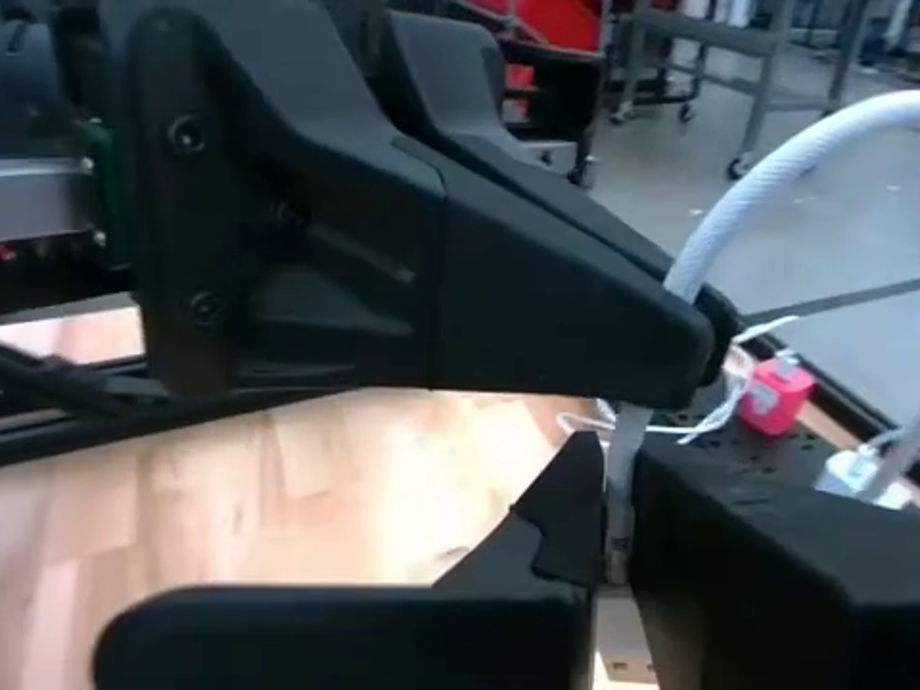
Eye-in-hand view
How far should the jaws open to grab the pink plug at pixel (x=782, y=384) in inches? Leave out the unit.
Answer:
1.4
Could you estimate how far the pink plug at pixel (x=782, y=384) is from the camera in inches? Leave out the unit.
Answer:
16.5
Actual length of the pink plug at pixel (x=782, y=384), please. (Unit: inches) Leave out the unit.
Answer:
2.2
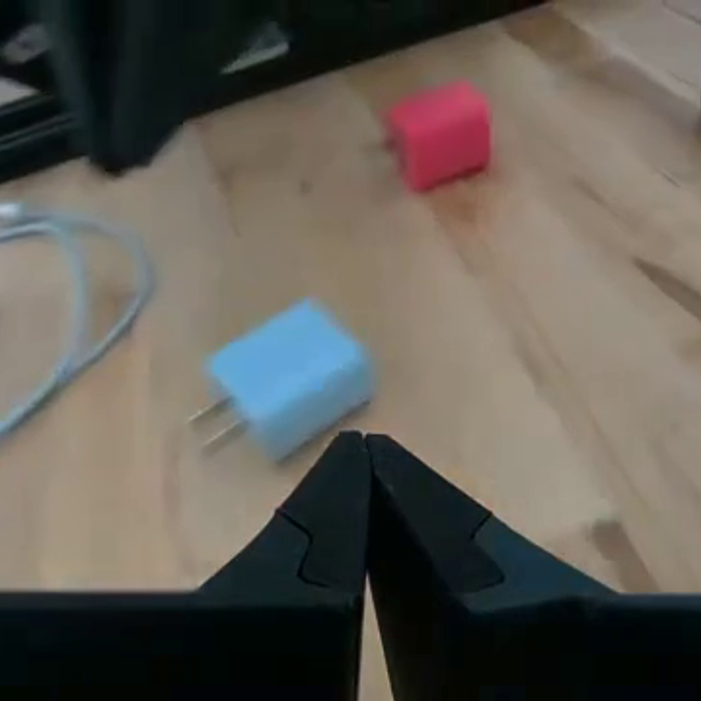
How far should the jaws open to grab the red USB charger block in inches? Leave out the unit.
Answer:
1.7
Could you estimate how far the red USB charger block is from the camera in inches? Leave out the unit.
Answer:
11.2
